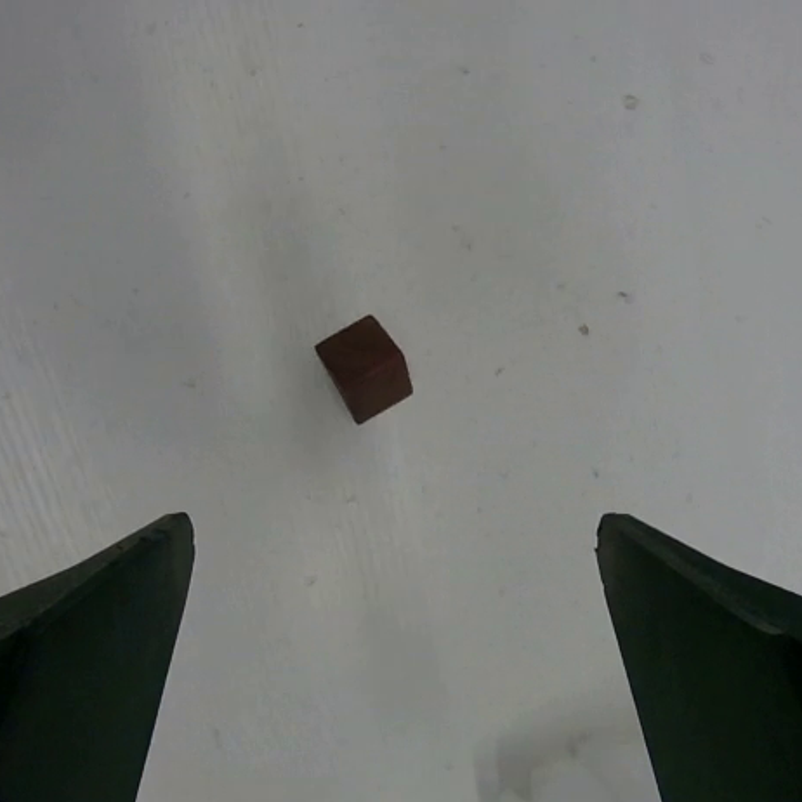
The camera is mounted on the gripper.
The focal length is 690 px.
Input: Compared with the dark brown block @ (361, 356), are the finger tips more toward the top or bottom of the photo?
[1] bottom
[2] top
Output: 1
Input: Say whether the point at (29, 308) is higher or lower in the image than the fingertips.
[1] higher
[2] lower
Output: 1
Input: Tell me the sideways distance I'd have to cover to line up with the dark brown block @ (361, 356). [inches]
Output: 0.7 inches left
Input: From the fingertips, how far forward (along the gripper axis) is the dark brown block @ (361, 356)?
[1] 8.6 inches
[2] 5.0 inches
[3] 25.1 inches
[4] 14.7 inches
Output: 2
